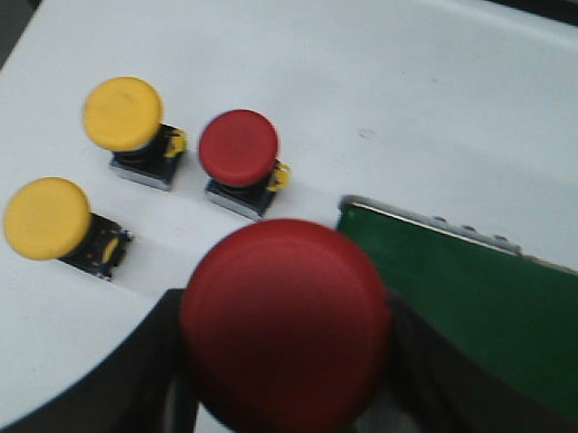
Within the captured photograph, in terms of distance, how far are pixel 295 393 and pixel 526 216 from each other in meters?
0.264

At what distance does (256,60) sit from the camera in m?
0.350

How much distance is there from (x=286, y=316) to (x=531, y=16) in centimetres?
33.9

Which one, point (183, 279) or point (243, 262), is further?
point (183, 279)

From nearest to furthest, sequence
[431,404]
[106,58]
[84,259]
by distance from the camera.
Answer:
[431,404] < [84,259] < [106,58]

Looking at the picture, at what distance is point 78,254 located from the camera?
276 millimetres

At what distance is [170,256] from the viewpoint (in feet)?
1.041

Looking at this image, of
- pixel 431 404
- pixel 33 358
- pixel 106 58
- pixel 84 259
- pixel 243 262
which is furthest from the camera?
pixel 106 58

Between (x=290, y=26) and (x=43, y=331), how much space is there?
0.239 m

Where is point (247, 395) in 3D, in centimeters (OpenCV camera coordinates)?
(-0.7, 3.2, 9.9)

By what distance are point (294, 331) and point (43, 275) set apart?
0.254 metres

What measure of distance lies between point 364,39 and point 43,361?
0.272 m

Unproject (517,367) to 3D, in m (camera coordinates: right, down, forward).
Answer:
(0.096, 0.063, 0.236)

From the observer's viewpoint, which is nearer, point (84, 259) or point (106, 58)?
point (84, 259)

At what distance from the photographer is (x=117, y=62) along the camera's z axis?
1.143 ft

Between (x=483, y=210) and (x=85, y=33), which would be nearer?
(x=483, y=210)

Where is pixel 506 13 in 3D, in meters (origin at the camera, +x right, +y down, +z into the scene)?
(0.142, -0.133, 0.360)

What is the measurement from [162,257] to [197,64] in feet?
0.418

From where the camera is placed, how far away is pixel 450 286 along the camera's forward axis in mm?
243

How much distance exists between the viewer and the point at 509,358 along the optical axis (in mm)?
236

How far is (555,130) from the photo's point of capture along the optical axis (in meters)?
0.338

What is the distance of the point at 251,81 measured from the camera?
34.6 centimetres

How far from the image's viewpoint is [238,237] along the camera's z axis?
0.107 m
